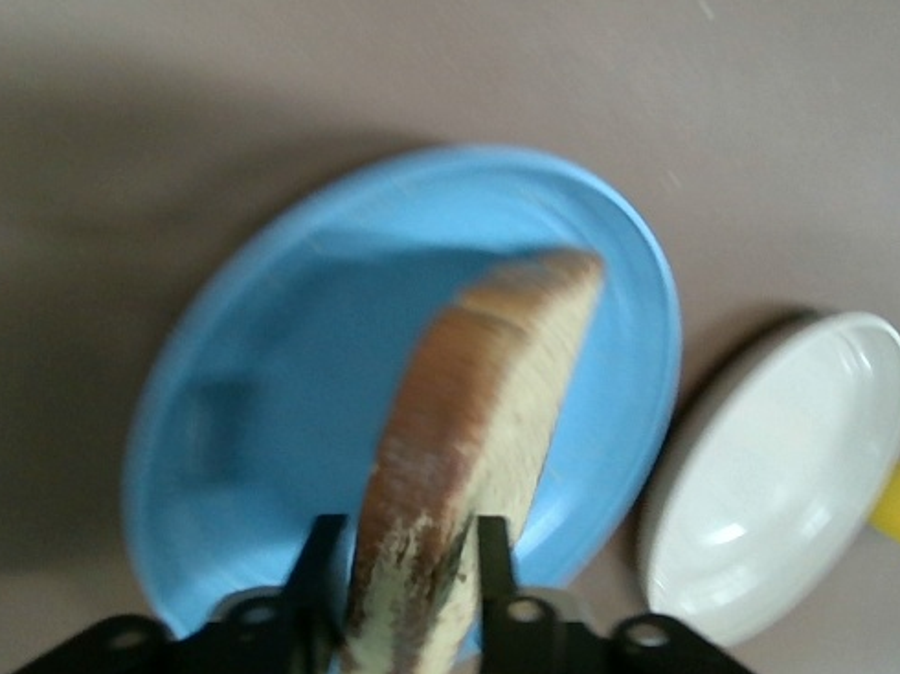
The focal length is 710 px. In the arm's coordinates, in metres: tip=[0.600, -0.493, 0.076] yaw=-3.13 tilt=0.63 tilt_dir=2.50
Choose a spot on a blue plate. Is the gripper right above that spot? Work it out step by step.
Blue plate: at (276, 375)
Spot straight below the gripper: (411, 556)
Gap right in the picture ≈ -0.007 m
Gap up in the picture ≈ 0.010 m
Picture right, in the arm's axes = (cos(yaw), sin(yaw)) = (cos(-3.13), sin(-3.13)) = (-1.000, -0.012)
Picture up, in the arm's axes = (-sin(yaw), cos(yaw)) = (0.012, -1.000)
Move = gap right × picture right + gap up × picture up = -0.007 × (-1.000, -0.012) + 0.010 × (0.012, -1.000) = (0.007, -0.010) m
New position = tip + move = (0.600, -0.493) + (0.007, -0.010) = (0.607, -0.503) m
Distance to move = √(0.007² + (-0.010)²) = 0.012 m
Lined up (within 0.02 m)? 0.012 < 0.02, so yes
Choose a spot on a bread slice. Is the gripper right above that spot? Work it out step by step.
Bread slice: at (476, 406)
Spot straight below the gripper: (411, 556)
Gap right in the picture ≈ 0.012 m
Gap up in the picture ≈ 0.043 m
Picture right, in the arm's axes = (cos(yaw), sin(yaw)) = (cos(-3.13), sin(-3.13)) = (-1.000, -0.012)
Picture up, in the arm's axes = (-sin(yaw), cos(yaw)) = (0.012, -1.000)
Move = gap right × picture right + gap up × picture up = 0.012 × (-1.000, -0.012) + 0.043 × (0.012, -1.000) = (-0.011, -0.043) m
New position = tip + move = (0.600, -0.493) + (-0.011, -0.043) = (0.589, -0.536) m
Distance to move = √((-0.011)² + (-0.043)²) = 0.044 m
Lined up (within 0.02 m)? 0.044 ≥ 0.02, so no
